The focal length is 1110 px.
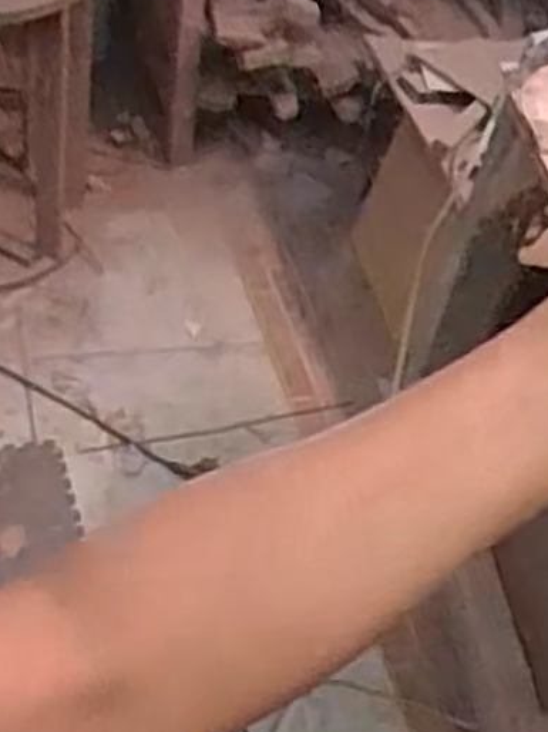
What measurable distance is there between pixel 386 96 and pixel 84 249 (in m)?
0.649

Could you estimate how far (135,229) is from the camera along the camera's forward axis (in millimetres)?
1969

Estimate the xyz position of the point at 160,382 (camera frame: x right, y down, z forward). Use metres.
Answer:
(-0.179, 0.026, 1.735)

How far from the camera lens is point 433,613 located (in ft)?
4.385

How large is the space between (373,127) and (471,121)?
48.9 cm

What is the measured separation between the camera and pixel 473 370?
0.420 meters

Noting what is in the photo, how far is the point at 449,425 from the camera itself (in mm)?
411

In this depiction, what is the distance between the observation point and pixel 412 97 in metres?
1.764

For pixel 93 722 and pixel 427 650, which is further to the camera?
pixel 427 650

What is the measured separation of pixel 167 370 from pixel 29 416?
0.238 metres

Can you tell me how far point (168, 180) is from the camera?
2.081 metres

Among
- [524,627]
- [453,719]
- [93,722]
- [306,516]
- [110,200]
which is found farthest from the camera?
[110,200]

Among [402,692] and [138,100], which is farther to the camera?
[138,100]

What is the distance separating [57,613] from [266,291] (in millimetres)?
1586

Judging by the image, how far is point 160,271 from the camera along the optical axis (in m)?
1.922

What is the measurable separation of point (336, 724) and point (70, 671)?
0.992 m

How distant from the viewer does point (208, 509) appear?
408 mm

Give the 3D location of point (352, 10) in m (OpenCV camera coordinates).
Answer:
(0.140, -0.642, 2.019)

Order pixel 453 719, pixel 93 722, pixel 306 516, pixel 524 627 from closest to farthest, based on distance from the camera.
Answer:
pixel 93 722 → pixel 306 516 → pixel 453 719 → pixel 524 627

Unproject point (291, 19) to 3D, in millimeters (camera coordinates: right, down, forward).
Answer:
(30, -625, 2007)

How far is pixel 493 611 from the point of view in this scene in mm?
1317

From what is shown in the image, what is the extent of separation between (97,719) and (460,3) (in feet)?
6.830

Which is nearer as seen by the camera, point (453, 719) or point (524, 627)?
point (453, 719)
